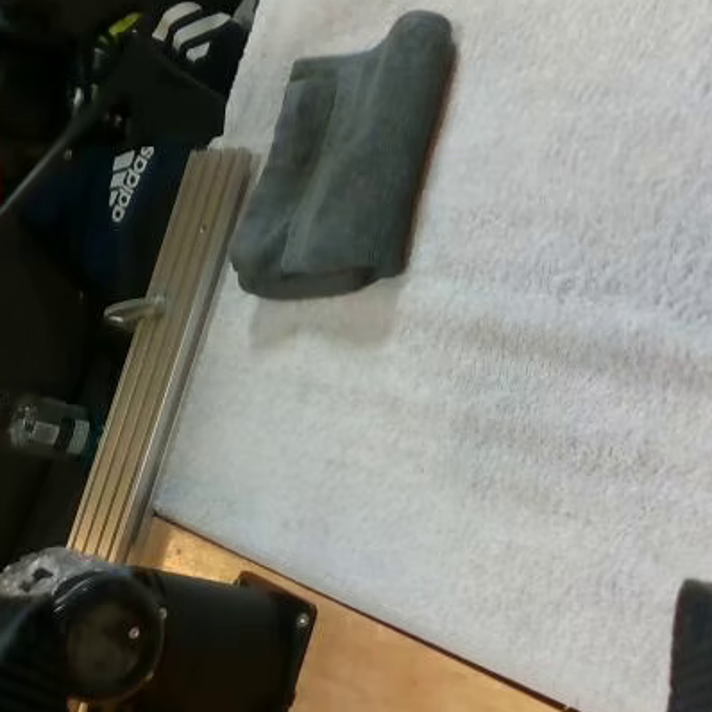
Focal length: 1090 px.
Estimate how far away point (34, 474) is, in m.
1.444
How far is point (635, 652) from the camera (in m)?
0.421
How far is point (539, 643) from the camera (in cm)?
46.1
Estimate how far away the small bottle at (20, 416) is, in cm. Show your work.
Real size ≈ 6.8 cm
Endpoints: (14, 449), (25, 394)
Apparent size = sqrt((25 - 14)^2 + (449 - 394)^2) = 56 px
Depth = focal length * real size / apparent size = 1090 * 6.8 / 56 = 132.4 cm
